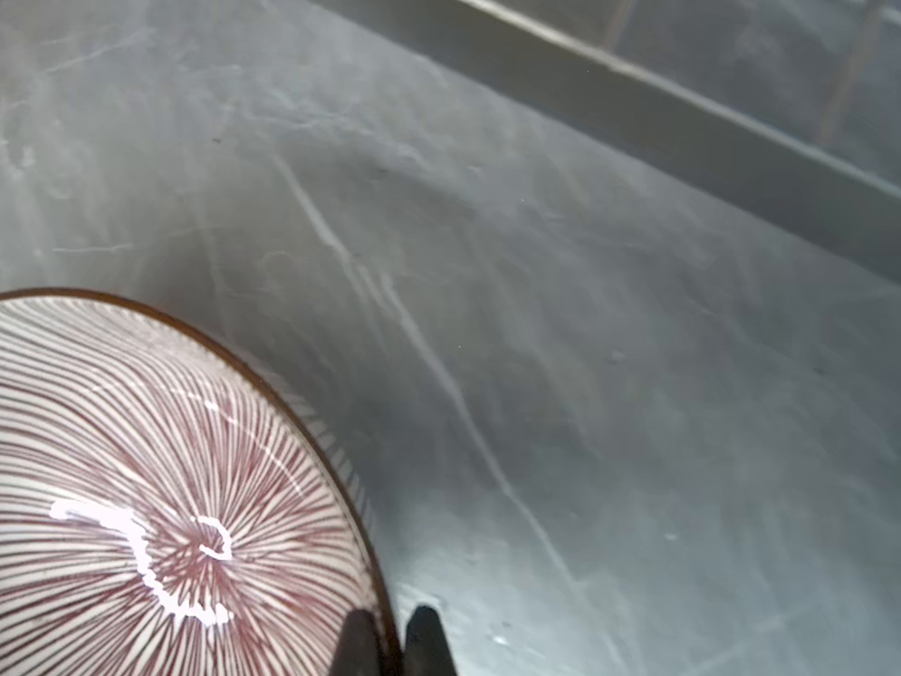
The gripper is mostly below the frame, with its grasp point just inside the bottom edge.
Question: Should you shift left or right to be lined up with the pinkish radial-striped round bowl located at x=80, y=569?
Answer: Left for the pinkish radial-striped round bowl located at x=80, y=569.

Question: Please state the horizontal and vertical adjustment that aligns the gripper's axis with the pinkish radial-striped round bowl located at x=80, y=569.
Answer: To center the pinkish radial-striped round bowl located at x=80, y=569 on the tool axis, the gripper moves 73 millimetres to the left and 27 millimetres down.

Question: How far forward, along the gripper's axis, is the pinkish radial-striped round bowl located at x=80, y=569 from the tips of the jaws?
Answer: I'd say 36 millimetres.

